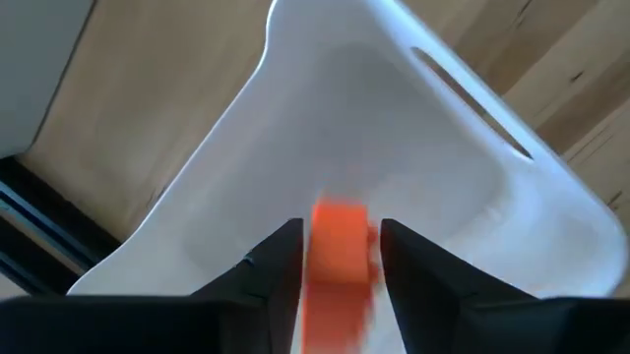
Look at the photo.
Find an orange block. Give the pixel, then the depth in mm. (340, 236), 107 mm
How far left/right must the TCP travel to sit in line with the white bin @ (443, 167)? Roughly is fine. Maybe 59 mm right.
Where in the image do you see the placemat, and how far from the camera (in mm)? I don't see any placemat in this image.
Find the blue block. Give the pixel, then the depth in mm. I can't spot any blue block.
